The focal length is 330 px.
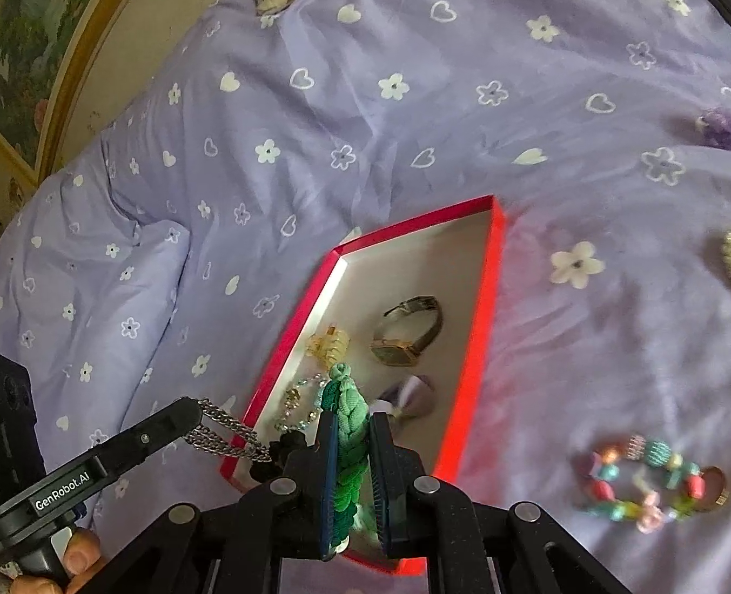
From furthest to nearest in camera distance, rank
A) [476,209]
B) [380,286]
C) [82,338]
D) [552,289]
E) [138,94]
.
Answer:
[138,94]
[82,338]
[380,286]
[476,209]
[552,289]

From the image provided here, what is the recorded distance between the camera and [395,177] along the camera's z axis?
1.379 feet

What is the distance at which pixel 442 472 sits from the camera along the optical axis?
0.145 meters

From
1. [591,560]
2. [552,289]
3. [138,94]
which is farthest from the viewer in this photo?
[138,94]

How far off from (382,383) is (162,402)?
42.2 cm

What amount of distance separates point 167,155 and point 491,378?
731 mm

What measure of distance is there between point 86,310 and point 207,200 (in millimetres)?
422

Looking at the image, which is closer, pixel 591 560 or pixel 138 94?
pixel 591 560

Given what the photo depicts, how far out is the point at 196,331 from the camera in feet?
1.757

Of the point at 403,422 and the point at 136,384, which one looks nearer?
the point at 403,422

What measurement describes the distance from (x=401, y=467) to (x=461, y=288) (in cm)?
19.3

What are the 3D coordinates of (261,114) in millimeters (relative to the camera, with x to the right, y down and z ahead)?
(-170, -315, 484)

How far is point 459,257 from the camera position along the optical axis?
0.922 feet

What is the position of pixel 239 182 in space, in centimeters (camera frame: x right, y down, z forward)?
(-23.2, -22.0, 56.9)

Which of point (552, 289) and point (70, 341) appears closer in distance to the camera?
point (552, 289)

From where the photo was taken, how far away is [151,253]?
0.661 m

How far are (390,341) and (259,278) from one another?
0.328 m

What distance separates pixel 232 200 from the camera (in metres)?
0.601

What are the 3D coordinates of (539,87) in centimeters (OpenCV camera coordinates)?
(22.9, -28.4, 33.1)

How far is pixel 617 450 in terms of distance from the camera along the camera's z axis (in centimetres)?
11.8

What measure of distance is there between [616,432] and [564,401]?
38 millimetres

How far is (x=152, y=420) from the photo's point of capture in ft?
0.474

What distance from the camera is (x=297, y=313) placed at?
0.356 m
